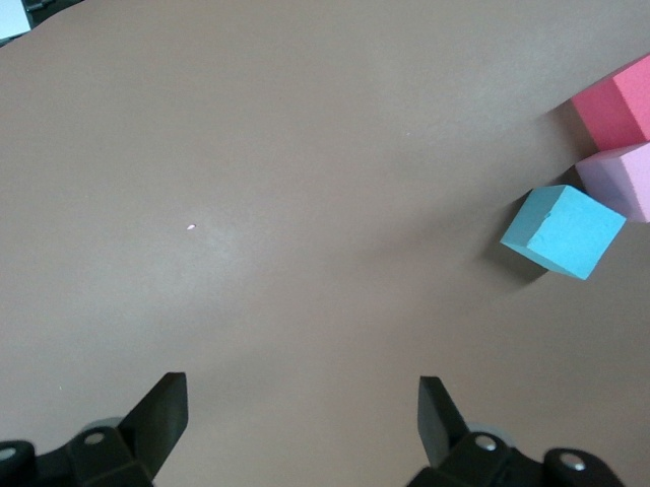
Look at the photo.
The gripper lines up with the light blue block seen at column 561, row 228 by moving to the right.
Horizontal centring requires the lilac-pink block seen at column 614, row 177 to move toward the left.
Going from the light blue block seen at column 561, row 228 to the pink block seen at column 612, row 107 in camera left/right, up/down and forward/back terms: 5 cm to the right, 10 cm up and 0 cm forward.
